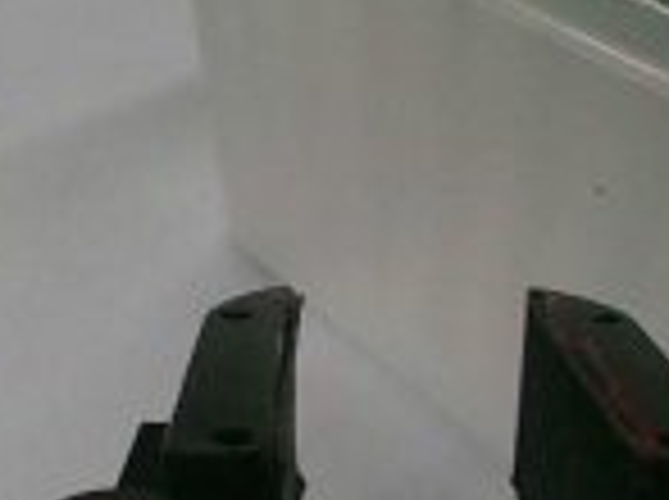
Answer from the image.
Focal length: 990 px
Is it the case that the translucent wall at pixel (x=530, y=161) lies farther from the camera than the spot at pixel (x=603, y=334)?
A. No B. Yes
B
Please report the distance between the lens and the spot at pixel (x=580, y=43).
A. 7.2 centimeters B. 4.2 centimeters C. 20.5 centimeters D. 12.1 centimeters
D
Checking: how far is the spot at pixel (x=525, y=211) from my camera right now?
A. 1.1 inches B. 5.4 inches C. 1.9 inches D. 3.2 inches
B
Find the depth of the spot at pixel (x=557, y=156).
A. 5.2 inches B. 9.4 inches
A
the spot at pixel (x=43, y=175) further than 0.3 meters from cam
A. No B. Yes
A
